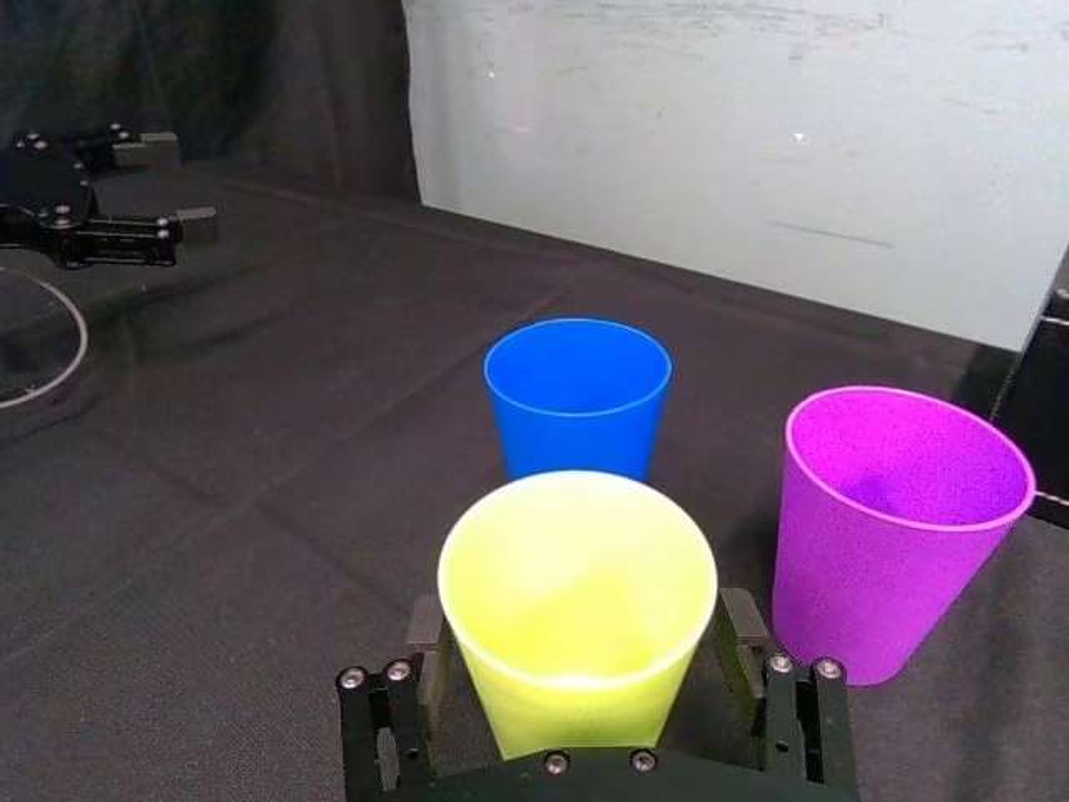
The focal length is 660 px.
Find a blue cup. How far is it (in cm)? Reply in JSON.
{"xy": [577, 385], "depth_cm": 26.8}
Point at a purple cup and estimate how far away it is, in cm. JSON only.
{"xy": [904, 488], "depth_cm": 21.9}
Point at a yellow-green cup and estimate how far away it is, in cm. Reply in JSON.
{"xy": [577, 575], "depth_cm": 18.4}
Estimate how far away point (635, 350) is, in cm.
24.5
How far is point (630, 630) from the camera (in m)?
0.184
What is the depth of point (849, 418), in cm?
21.3
